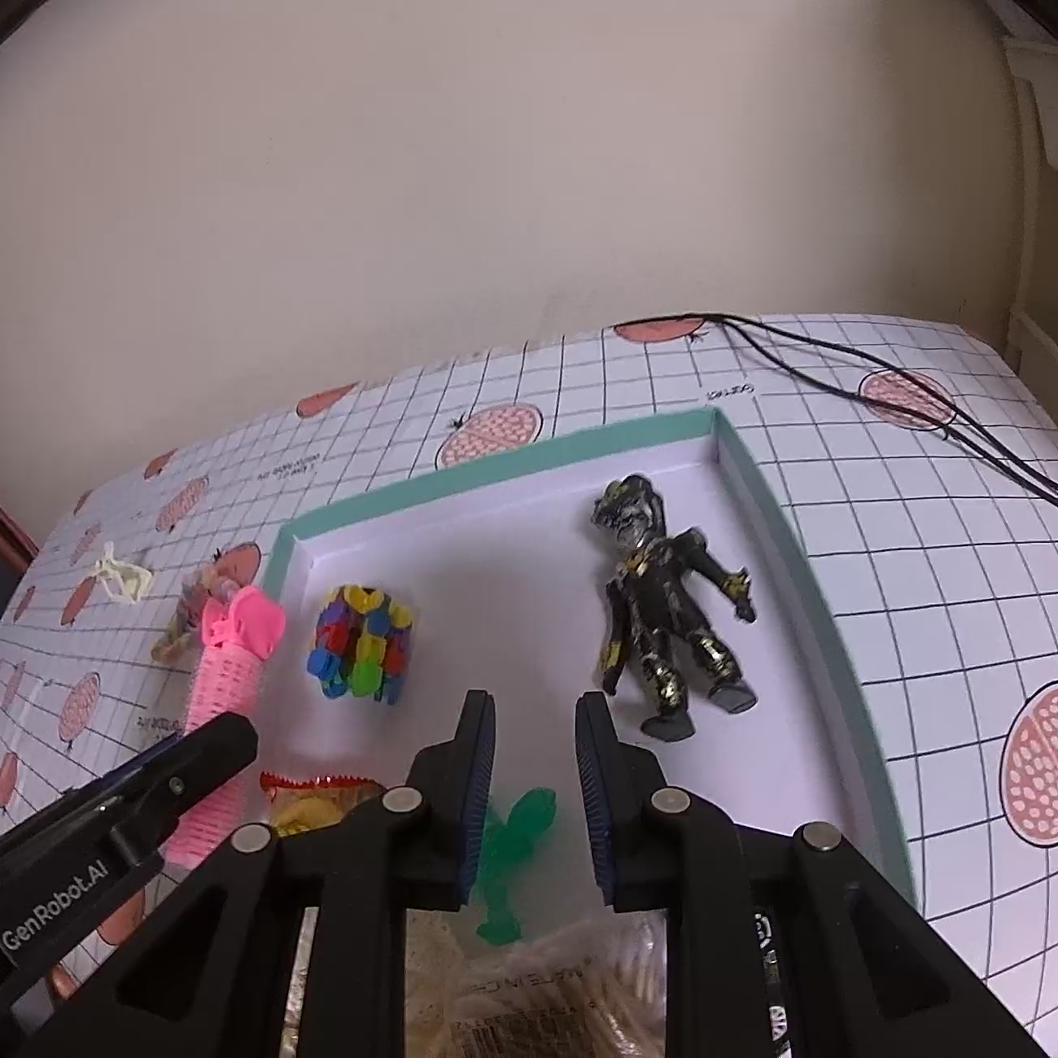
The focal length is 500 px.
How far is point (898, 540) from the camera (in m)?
0.174
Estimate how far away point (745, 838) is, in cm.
6.7
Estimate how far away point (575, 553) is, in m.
0.215
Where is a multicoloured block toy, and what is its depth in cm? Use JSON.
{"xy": [362, 652], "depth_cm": 17.7}
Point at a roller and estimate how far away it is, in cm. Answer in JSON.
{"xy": [228, 676], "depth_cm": 15.3}
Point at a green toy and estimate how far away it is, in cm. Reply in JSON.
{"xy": [517, 847], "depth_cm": 14.0}
